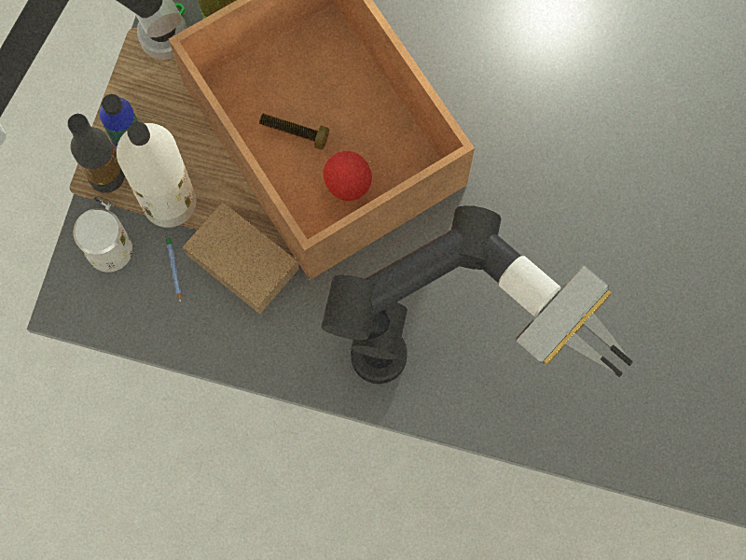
the can at pixel (103, 240) z-depth (feet)	7.0
the box at pixel (241, 258) camera distance (feet)	7.2
the bottle at pixel (157, 174) depth (feet)	6.6
depth to the spot at (665, 458) (feet)	7.1
measured depth of the spot at (162, 371) (feet)	10.2
spatial distance the box at pixel (241, 258) to the bottle at pixel (157, 174) (feet)	0.8
sensor-to-spot at (267, 0) distance (feet)	7.2
